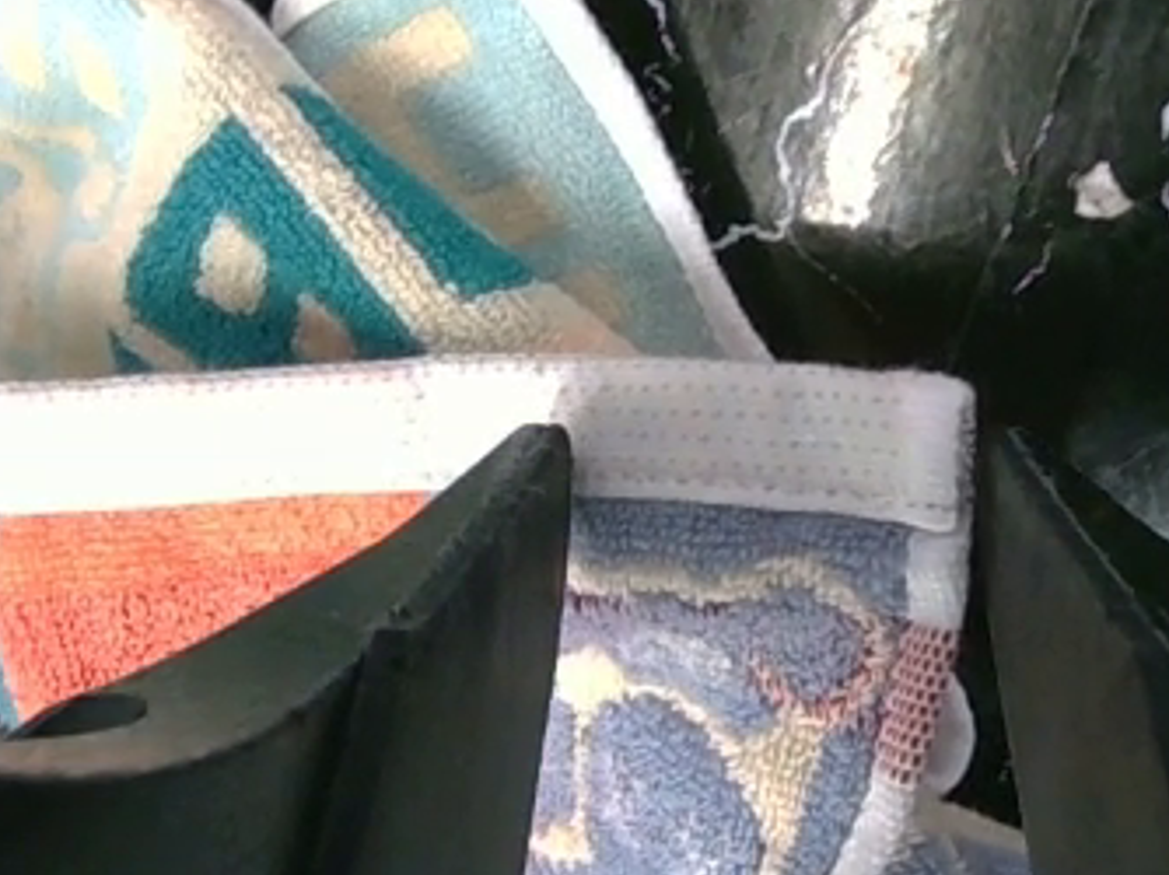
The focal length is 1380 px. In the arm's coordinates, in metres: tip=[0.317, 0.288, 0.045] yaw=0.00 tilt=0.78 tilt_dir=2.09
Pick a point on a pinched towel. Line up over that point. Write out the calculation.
Pinched towel: pixel (162, 337)
Spot straight below the gripper: (771, 459)
Gap right in the image ≈ -0.092 m
Gap up in the image ≈ 0.004 m
Image right, in the arm's axes = (cos(yaw), sin(yaw)) = (cos(0.00), sin(0.00)) = (1.000, 0.000)
Image up, in the arm's axes = (-sin(yaw), cos(yaw)) = (0.000, 1.000)
Move = gap right * image right + gap up * image up = -0.092 * (1.000, 0.000) + 0.004 * (0.000, 1.000) = (-0.092, 0.004) m
Goal = tip + move = (0.317, 0.288) + (-0.092, 0.004) = (0.225, 0.292) m
Distance to move = sqrt((-0.092)^2 + 0.004^2) = 0.092 m
Lined up before the move (within 0.02 m)? 0.092 >= 0.02, so no
